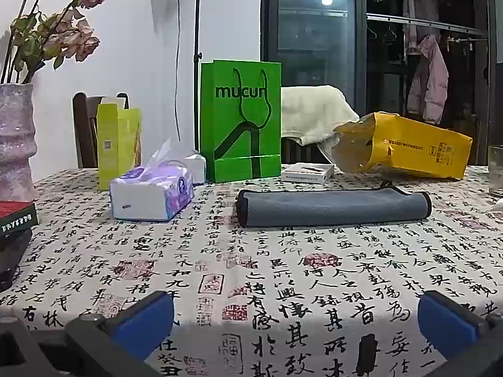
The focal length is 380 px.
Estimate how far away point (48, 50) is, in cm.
58.8
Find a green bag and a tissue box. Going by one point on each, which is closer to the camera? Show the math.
Green bag: at (240, 120), depth ≈ 83.9 cm
Tissue box: at (146, 194), depth ≈ 54.3 cm
Compare the depths: 54.3 < 83.9
Closer to the camera: tissue box
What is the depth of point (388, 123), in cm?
77.3
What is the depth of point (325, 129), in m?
1.793
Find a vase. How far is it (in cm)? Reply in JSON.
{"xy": [6, 106], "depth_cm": 54.8}
